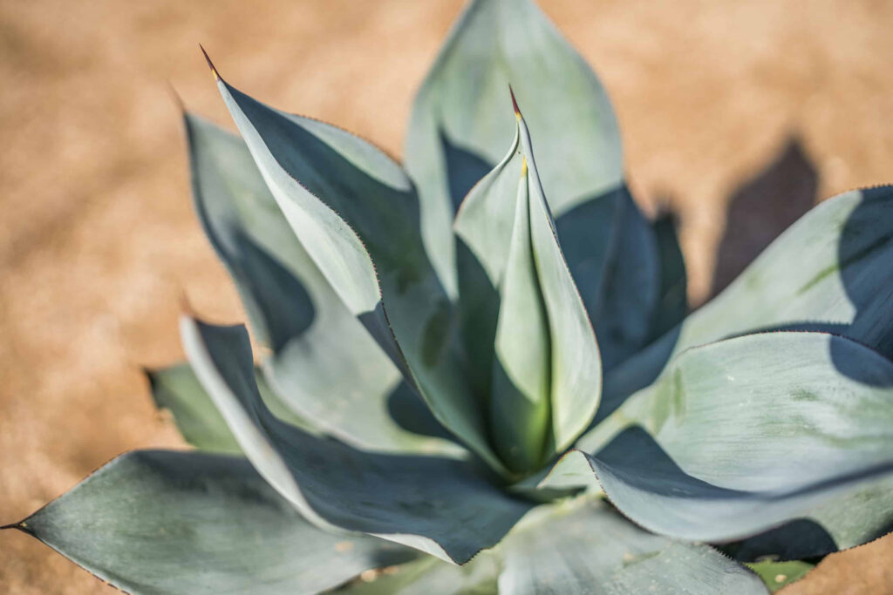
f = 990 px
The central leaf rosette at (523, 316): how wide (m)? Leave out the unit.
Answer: 0.067
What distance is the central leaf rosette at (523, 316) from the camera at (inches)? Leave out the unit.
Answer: 21.1
